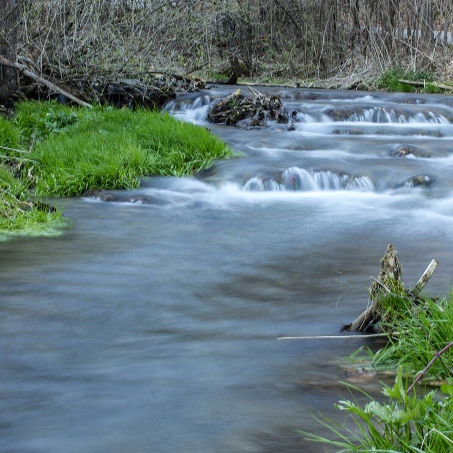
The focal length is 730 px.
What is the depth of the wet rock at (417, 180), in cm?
923.4
